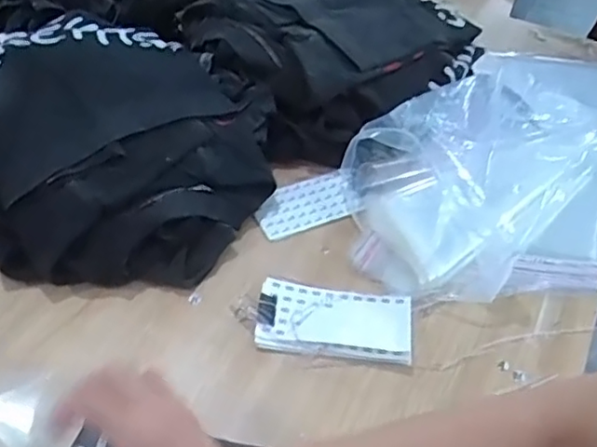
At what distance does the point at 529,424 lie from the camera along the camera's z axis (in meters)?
0.35

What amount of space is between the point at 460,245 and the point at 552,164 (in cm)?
16.0

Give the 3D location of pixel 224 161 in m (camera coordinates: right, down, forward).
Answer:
(-0.077, -0.065, 0.640)

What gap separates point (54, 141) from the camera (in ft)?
1.92

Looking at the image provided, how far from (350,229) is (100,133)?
10.83 inches

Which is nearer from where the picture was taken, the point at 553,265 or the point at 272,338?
the point at 272,338

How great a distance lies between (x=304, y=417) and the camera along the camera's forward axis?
0.54m

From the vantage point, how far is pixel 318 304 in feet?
1.93

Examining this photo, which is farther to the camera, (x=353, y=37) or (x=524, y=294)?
(x=353, y=37)

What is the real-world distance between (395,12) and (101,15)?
386mm

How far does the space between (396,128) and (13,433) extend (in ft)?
1.48

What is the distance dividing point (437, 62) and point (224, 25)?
0.27m

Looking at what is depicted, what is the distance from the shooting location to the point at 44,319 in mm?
560

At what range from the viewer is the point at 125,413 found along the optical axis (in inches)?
15.44

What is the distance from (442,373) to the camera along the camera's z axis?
55.7cm

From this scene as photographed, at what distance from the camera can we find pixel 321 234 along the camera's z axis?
661 millimetres

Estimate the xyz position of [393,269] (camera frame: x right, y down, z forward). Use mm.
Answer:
(94, 46, 620)

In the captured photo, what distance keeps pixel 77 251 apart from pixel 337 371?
0.26 m

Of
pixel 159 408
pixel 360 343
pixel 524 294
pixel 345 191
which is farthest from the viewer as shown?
pixel 345 191

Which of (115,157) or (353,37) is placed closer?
(115,157)

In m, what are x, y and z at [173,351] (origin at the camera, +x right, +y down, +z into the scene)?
(-0.114, 0.116, 0.555)

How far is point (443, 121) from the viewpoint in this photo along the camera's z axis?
0.65 metres

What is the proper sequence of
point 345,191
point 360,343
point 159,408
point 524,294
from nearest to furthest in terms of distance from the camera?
point 159,408
point 360,343
point 524,294
point 345,191
